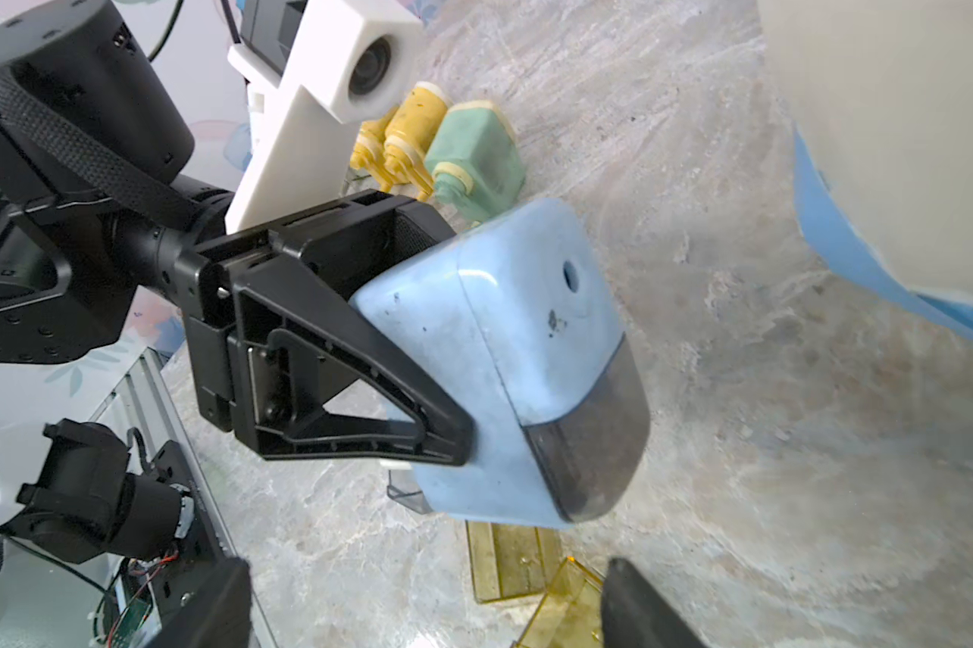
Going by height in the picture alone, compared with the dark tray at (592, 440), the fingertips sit lower.
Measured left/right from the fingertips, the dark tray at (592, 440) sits 1.6 inches right.
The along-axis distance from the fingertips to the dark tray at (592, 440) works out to 1.7 inches.
